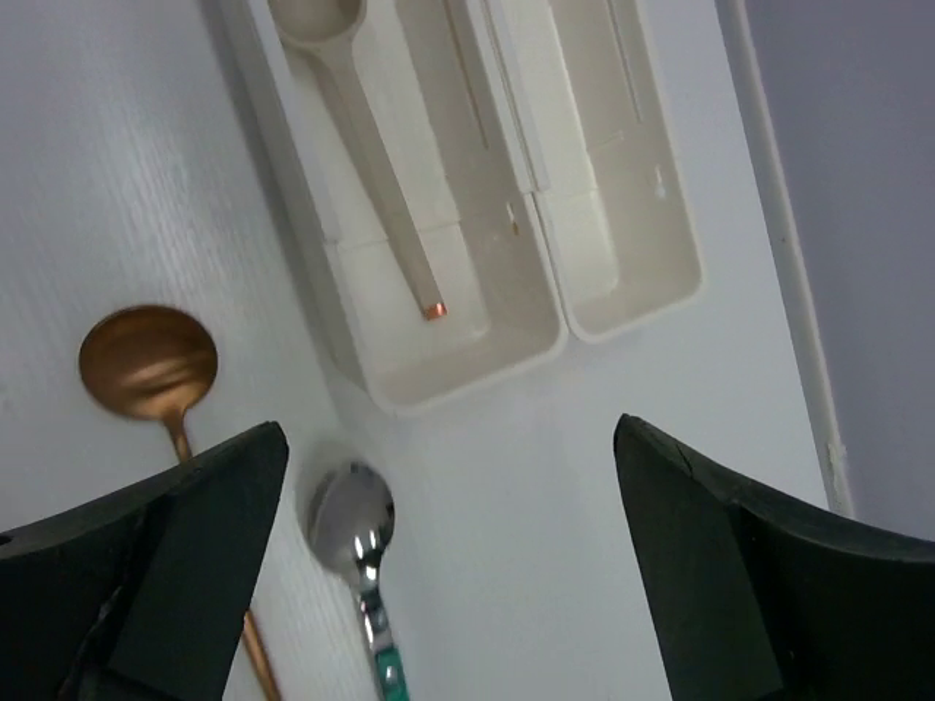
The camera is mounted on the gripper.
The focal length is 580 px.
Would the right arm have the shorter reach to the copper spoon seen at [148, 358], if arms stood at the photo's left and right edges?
No.
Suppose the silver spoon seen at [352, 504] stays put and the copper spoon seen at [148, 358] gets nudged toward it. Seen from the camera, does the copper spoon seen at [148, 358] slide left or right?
Right.
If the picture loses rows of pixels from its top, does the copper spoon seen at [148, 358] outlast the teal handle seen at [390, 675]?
No.
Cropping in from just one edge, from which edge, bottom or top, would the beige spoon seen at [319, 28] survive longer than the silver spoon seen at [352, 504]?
Bottom.
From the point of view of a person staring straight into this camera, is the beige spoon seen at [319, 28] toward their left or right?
Right.
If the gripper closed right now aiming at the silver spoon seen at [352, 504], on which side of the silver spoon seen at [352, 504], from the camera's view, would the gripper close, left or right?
Right.
